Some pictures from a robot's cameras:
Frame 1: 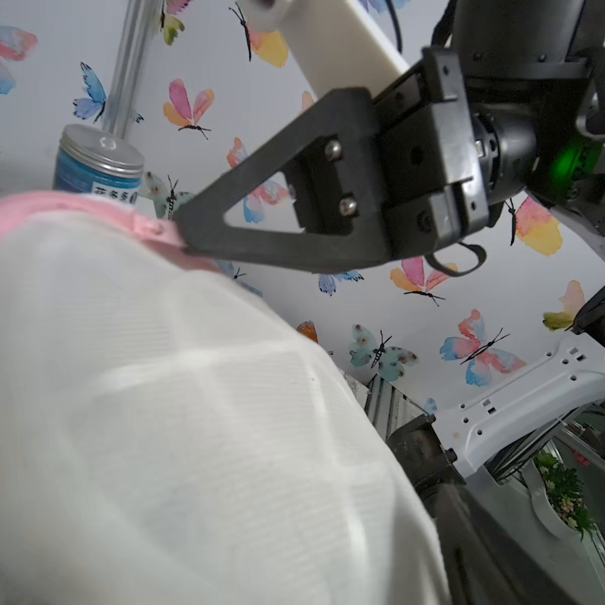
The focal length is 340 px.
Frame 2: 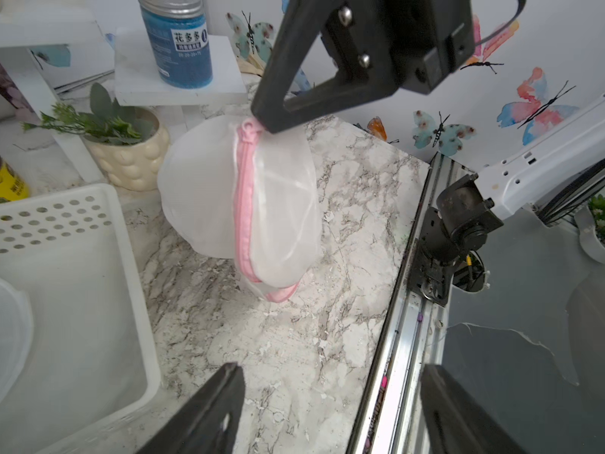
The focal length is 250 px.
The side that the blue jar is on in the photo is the left.
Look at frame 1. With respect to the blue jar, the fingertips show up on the right side of the frame.
